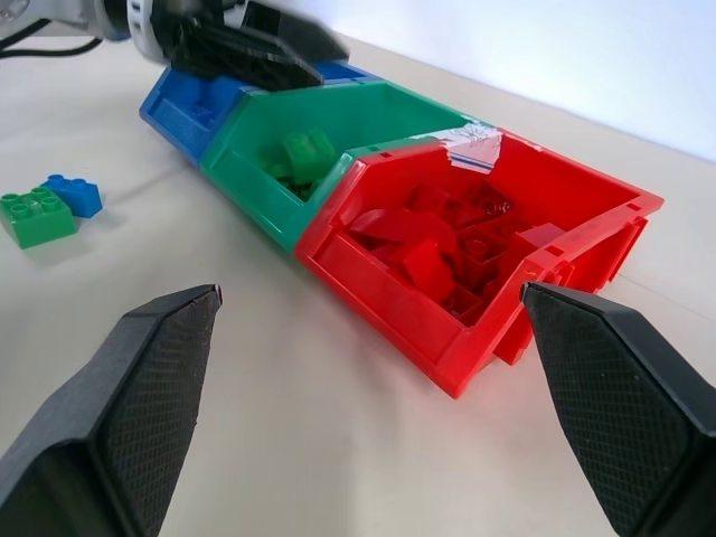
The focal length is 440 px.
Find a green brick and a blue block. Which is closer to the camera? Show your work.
Green brick: at (36, 217), depth ≈ 26.1 cm
Blue block: at (81, 195), depth ≈ 28.9 cm
Comparison: 26.1 < 28.9
Closer: green brick
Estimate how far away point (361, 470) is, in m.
0.18
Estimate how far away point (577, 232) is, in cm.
21.2
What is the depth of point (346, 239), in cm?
23.7
